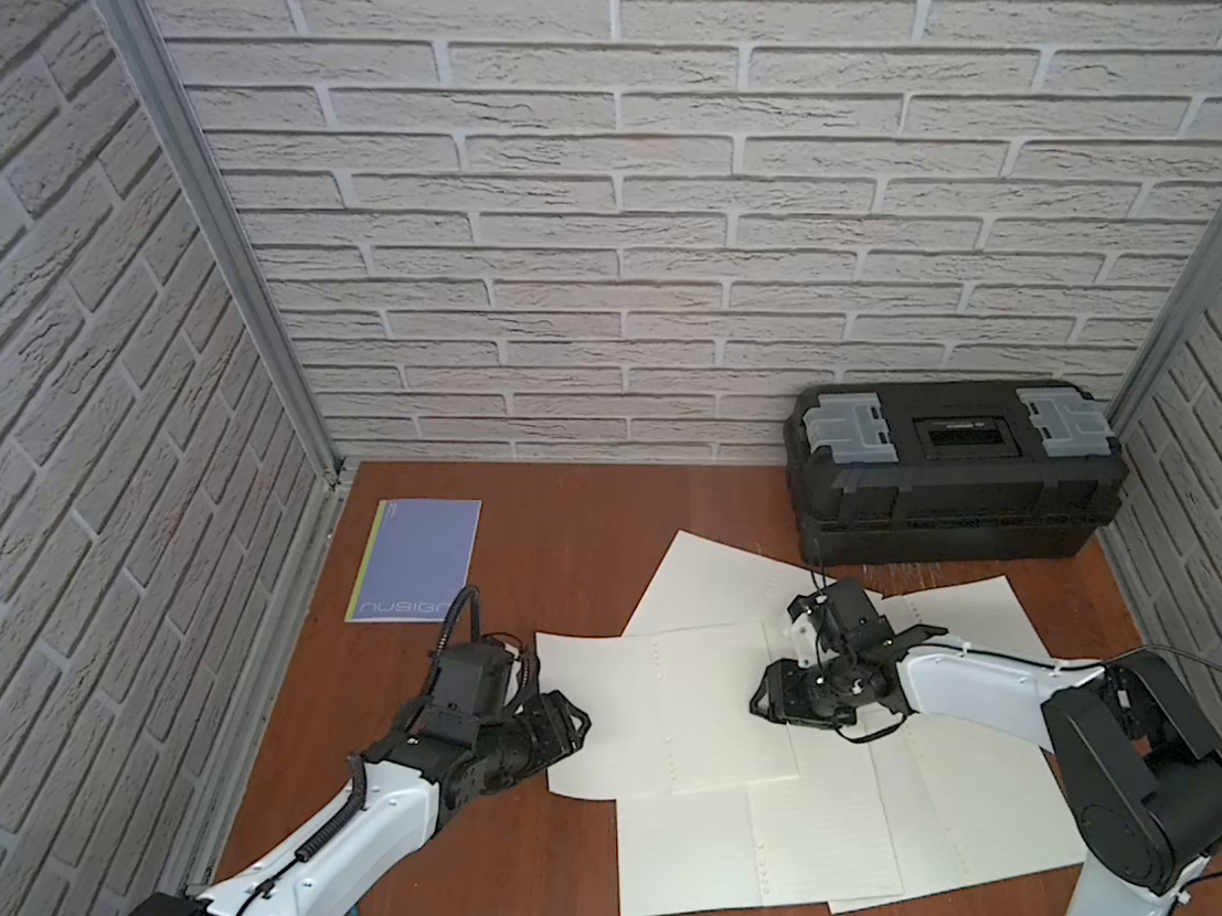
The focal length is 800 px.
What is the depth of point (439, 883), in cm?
85.1
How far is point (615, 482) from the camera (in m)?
1.234
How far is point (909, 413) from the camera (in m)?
1.056
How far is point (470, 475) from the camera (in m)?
1.241
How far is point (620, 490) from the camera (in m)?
1.235
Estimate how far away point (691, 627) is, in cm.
104.7
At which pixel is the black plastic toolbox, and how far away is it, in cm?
(882, 472), 99.4 cm
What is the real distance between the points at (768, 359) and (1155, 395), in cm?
54.7
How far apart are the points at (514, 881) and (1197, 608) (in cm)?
90.1
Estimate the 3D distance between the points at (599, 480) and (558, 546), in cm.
14.8
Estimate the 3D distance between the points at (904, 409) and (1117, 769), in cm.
64.9
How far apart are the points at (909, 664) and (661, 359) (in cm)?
61.7
